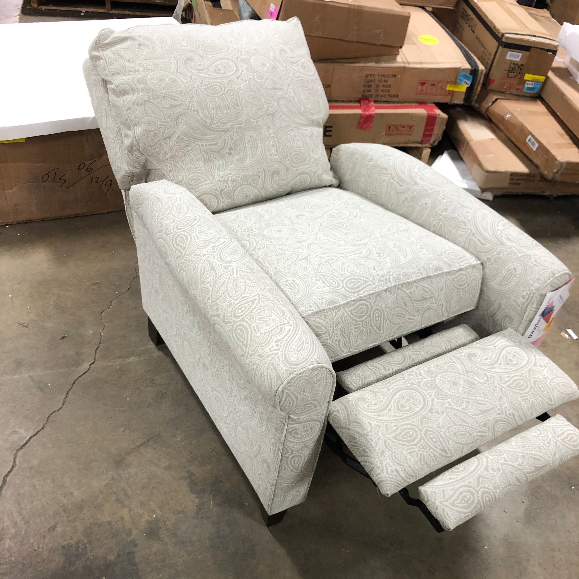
Measured from the camera, the chair seat cushion @ (354,266) is 1.8 meters away.
The photo places the chair back cushion @ (219,106) at a depth of 1.9 meters.
The cardboard box @ (408,70) sits 2.7 meters from the camera.
Between point (21,291) and the white paper tag @ (547,314), the one that lies farther from the camera is point (21,291).
